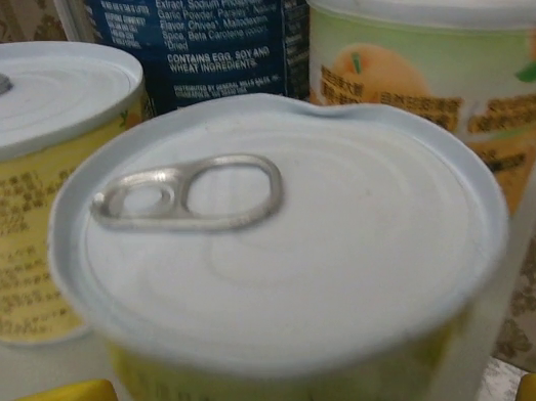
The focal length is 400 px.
Prompt: To spot the pale pull-tab lid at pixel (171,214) near the end of an edge-to-edge sweep of the photo, should the sweep begin at the right or left edge?
Response: Right

Prompt: If the photo were flipped horizontally, which side would the pale pull-tab lid be on, left or right?
Response: Right

